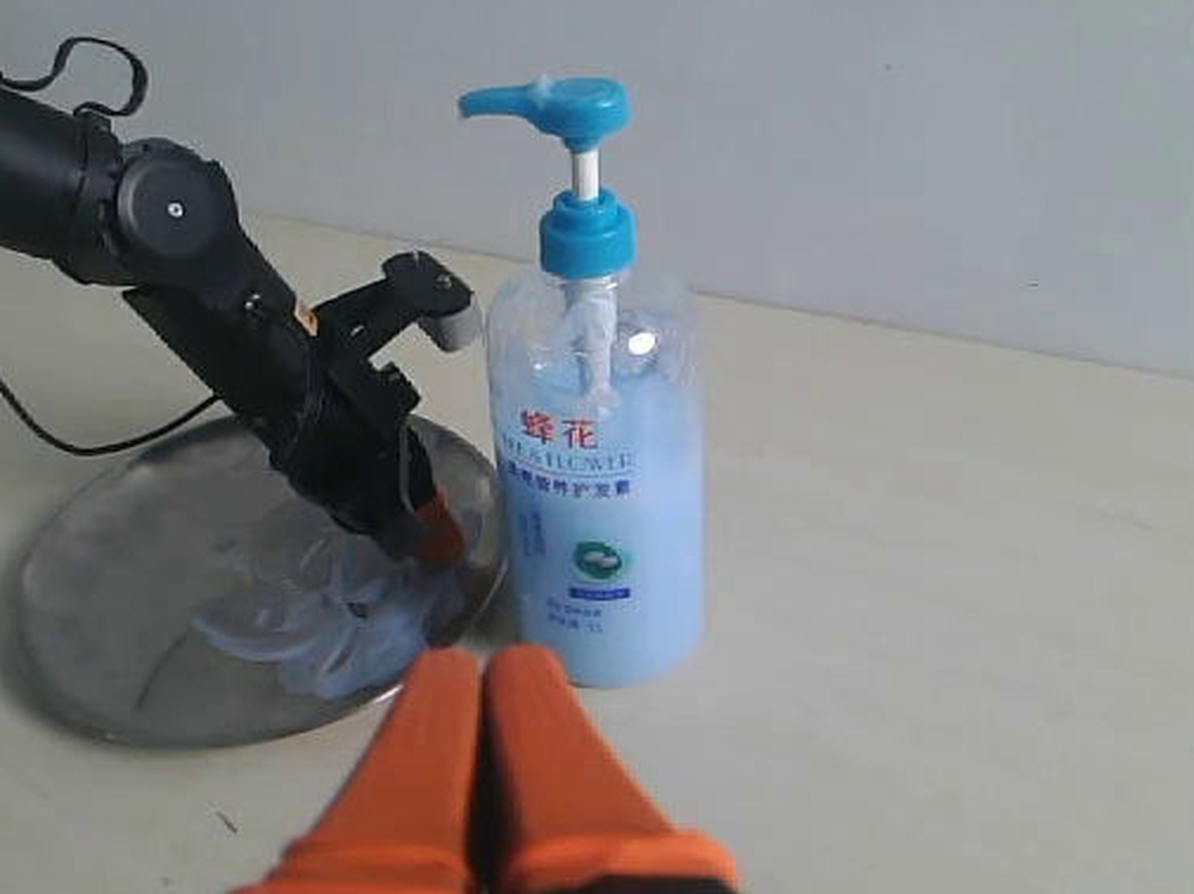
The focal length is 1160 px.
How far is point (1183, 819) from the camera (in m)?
0.443
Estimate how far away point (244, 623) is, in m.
0.586
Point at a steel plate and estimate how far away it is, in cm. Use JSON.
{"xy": [93, 606], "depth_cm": 60.7}
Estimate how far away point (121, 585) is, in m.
0.618
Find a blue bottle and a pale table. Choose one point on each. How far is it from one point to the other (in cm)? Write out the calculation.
Blue bottle: at (601, 507), depth ≈ 46.0 cm
Pale table: at (944, 675), depth ≈ 51.0 cm
Offset across the image ≈ 17.2 cm
Depth offset = 51.0 − 46.0 = 5.0 cm
Straight-line distance = √(offset across the image² + depth offset²) = √(17.2² + 5.0²) = 17.9 cm
